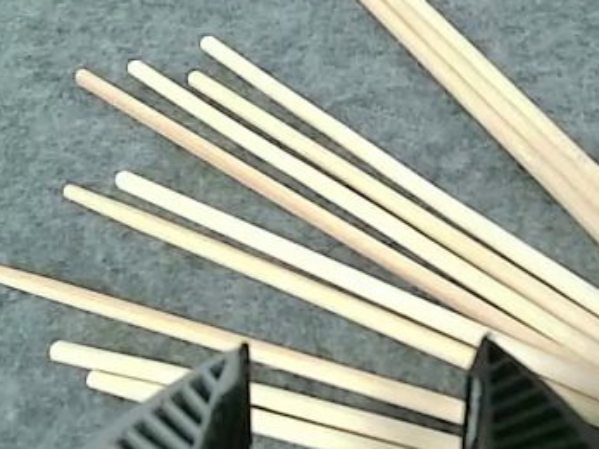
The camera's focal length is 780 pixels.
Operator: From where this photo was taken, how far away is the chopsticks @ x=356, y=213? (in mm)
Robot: 212 mm
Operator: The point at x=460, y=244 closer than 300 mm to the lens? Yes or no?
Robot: Yes
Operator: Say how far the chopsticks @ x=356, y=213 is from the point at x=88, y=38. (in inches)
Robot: 4.8 in
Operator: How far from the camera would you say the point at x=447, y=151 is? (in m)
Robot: 0.223 m
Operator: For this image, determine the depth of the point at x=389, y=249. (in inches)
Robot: 8.0 in
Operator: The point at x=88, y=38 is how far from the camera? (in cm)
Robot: 27.0 cm
